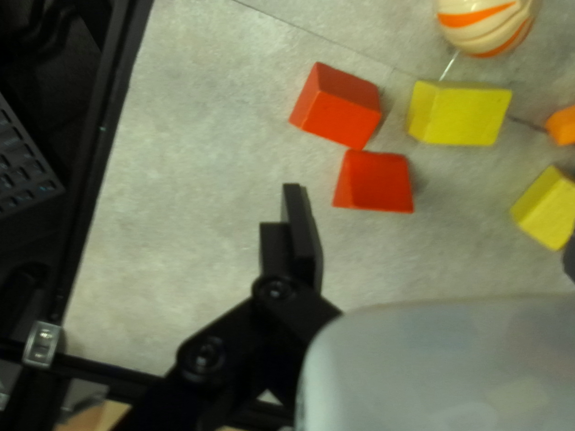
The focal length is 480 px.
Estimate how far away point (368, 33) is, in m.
0.27
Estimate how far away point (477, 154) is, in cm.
31.3
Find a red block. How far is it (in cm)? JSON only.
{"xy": [336, 113], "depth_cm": 26.4}
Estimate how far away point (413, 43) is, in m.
0.28
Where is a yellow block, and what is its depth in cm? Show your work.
Position in the image: (456, 113)
Edges: (457, 144), (460, 82)
Size in the image = sqrt((460 - 457)^2 + (144 - 82)^2) = 62 px
Actual size ≈ 3.4 cm
Depth = focal length * actual size / size in the image = 480 * 3.4 / 62 = 26.3 cm
